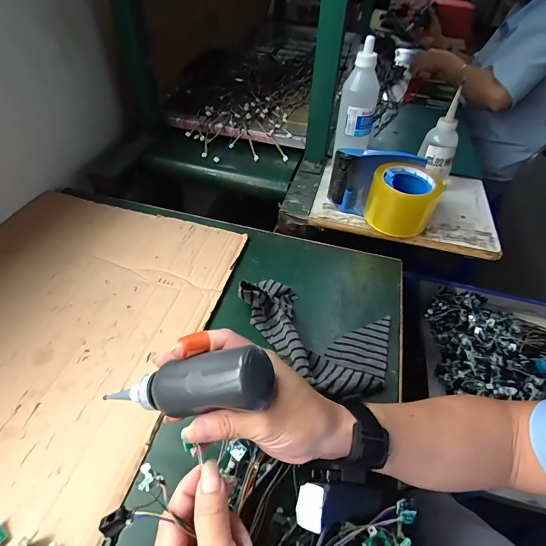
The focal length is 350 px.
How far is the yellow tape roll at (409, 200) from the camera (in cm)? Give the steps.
Endpoints: (413, 165), (393, 236)
Actual size ≈ 12.0 cm
Apparent size = √((413 - 393)² + (236 - 165)²) = 74 px
Distance from the camera = focal length × actual size / apparent size = 350 × 12.0 / 74 = 56.8 cm
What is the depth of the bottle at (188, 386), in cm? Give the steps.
Endpoints: (103, 399), (273, 370)
Actual size ≈ 12.9 cm
Apparent size = √((273 - 103)² + (399 - 370)²) = 172 px
Distance from the camera = focal length × actual size / apparent size = 350 × 12.9 / 172 = 26.2 cm
